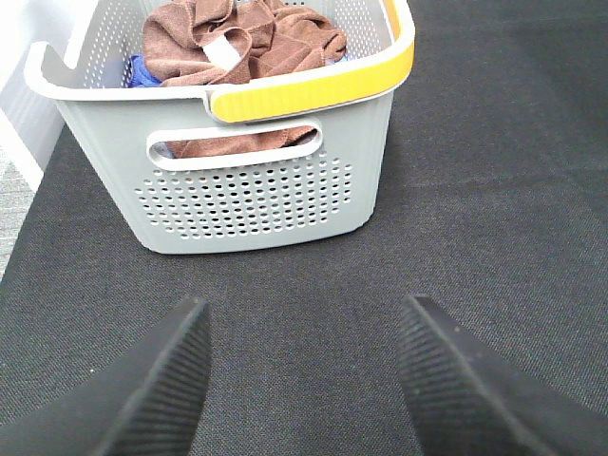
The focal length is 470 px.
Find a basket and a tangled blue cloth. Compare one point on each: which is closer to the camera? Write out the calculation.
Basket: pixel (311, 190), depth ≈ 38.3 cm
Tangled blue cloth: pixel (142, 78), depth ≈ 49.0 cm
Compare the depths: 38.3 < 49.0
Answer: basket
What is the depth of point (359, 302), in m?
0.398
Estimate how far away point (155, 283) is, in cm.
42.0
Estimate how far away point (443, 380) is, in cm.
9.5
